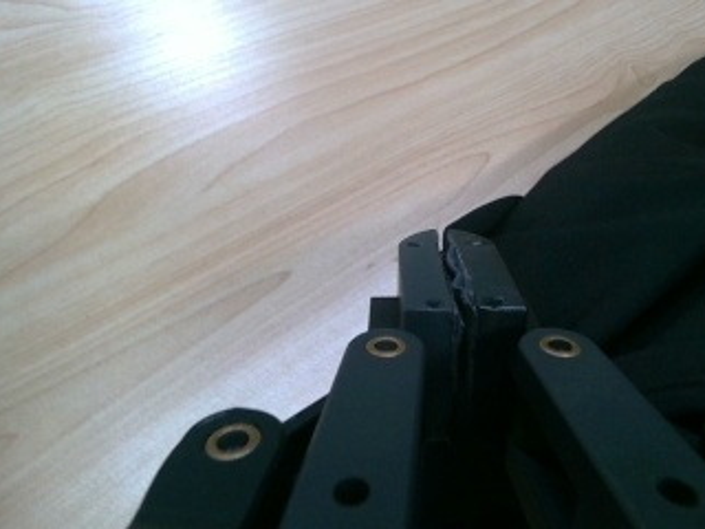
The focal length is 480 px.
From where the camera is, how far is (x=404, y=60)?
22.4 centimetres

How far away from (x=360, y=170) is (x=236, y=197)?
49mm

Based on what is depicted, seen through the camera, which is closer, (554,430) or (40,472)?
(554,430)

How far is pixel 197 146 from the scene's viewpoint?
197mm

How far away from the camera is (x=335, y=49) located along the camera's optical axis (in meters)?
0.225

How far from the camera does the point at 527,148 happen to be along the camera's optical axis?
0.204 metres

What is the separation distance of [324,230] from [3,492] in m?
0.123

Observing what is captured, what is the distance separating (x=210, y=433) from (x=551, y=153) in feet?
0.621

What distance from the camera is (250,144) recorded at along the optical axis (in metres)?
0.198

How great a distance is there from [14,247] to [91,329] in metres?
0.043

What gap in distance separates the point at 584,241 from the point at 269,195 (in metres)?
0.119

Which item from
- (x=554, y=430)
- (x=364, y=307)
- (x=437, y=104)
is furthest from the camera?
(x=437, y=104)

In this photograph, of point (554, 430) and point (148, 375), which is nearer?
point (554, 430)

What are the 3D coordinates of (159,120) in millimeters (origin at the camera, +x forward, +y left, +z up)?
(202, 78, 59)

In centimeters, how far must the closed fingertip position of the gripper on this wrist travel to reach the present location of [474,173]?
10.0

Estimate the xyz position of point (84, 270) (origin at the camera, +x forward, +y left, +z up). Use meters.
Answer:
(0.172, 0.091, -0.002)

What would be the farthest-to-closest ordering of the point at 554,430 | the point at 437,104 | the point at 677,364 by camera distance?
the point at 437,104 → the point at 677,364 → the point at 554,430

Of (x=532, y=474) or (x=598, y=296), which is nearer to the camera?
(x=532, y=474)

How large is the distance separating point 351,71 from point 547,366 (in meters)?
0.186

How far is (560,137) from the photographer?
208 millimetres

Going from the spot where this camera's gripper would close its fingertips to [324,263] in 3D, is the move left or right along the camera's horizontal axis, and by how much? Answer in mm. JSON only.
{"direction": "left", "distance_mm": 29}

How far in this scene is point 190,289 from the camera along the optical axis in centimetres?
17.0

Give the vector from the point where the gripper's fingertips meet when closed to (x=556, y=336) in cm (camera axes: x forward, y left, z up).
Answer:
(-3.5, -1.3, -1.0)

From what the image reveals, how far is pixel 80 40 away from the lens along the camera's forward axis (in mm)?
219

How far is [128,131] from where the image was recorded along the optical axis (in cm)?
19.9

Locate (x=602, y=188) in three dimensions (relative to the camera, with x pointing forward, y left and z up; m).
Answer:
(0.177, -0.097, 0.029)

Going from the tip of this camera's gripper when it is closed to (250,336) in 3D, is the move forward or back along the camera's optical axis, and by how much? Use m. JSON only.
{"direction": "forward", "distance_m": 0.053}
